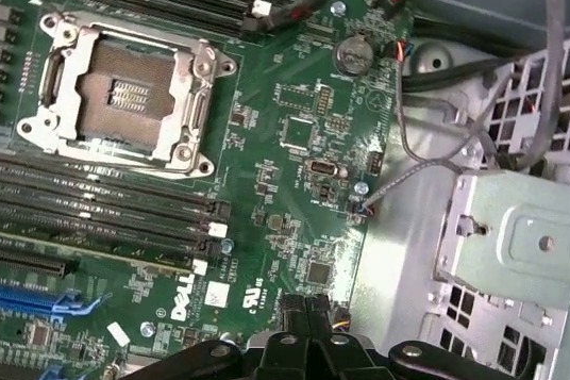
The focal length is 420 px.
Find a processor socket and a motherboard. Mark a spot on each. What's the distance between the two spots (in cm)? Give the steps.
Processor socket: at (129, 86), depth ≈ 22.1 cm
Motherboard: at (164, 166), depth ≈ 22.3 cm
Difference in the image plane ≈ 4.6 cm
Depth difference = 22.3 - 22.1 = 0.2 cm
Distance = √(difference in the image plane² + depth difference²) = √(4.6² + 0.2²) = 4.6 cm
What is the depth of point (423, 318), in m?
0.26
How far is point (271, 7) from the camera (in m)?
0.21
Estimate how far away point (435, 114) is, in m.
0.26
